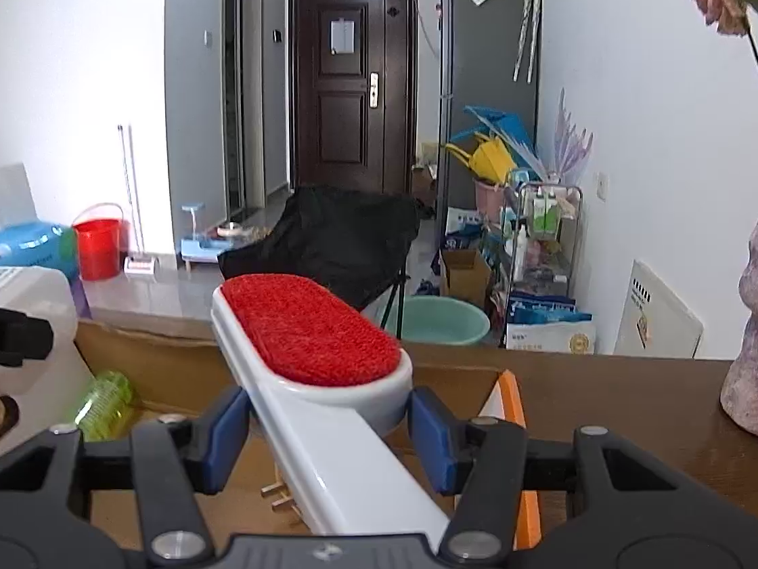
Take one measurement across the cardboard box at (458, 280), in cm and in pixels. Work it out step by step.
Real size ≈ 21.4 cm
Endpoints: (440, 280), (490, 280)
Size in the image = 490 - 440 = 50 px
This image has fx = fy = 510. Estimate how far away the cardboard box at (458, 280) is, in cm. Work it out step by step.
Depth = focal length × real size / size in the image = 510 × 21.4 / 50 = 218.3 cm
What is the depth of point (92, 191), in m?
2.731
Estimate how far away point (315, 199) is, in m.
1.687
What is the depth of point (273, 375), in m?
0.136
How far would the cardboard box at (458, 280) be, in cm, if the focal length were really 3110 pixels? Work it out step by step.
Depth = focal length × real size / size in the image = 3110 × 21.4 / 50 = 1331.1 cm
